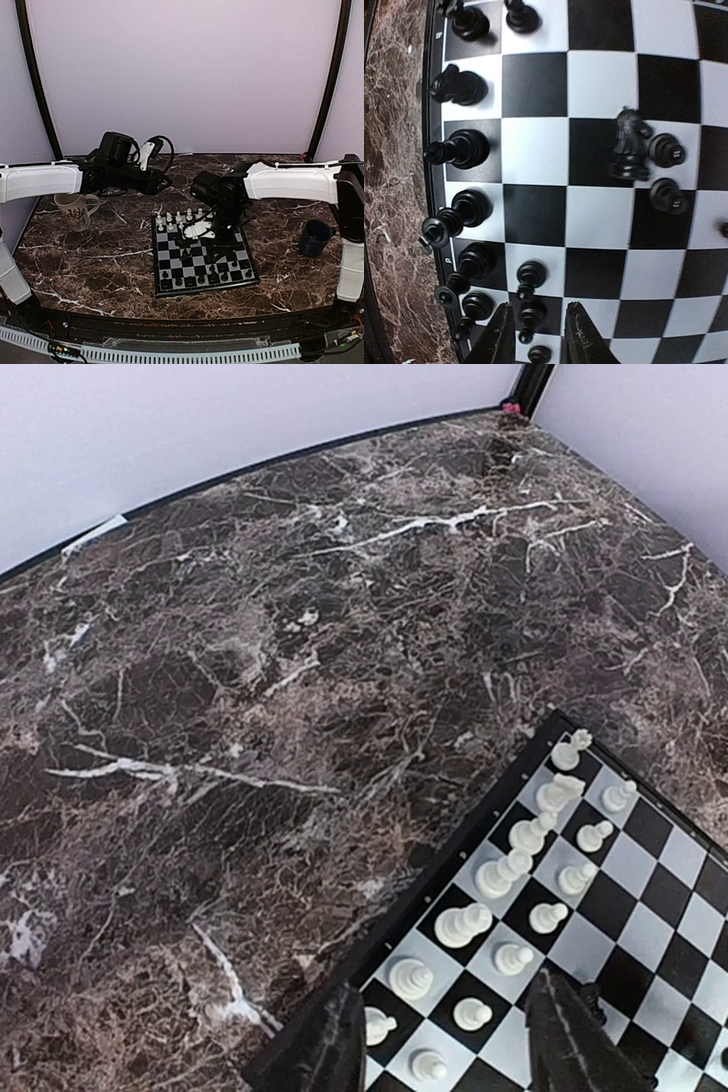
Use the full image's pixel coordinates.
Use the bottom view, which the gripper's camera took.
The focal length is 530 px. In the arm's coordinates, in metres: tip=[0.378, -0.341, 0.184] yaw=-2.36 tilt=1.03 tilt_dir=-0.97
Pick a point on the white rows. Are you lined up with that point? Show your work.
White rows: at (495, 877)
Going straight down, the gripper lands at: (348, 1021)
Offset right in the image ≈ 0.068 m
Offset up in the image ≈ 0.073 m
Image right, in the arm's axes = (cos(yaw), sin(yaw)) = (cos(-2.36), sin(-2.36)) = (-0.710, -0.704)
Image up, in the arm's axes = (-sin(yaw), cos(yaw)) = (0.704, -0.710)
Move = offset right × image right + offset up × image up = 0.068 × (-0.710, -0.704) + 0.073 × (0.704, -0.710) = (0.003, -0.100) m
Target = tip + move = (0.378, -0.341) + (0.003, -0.100) = (0.381, -0.441) m
Distance to move = √(0.003² + (-0.100)²) = 0.100 m
Lined up (within 0.02 m)? 0.100 ≥ 0.02, so no
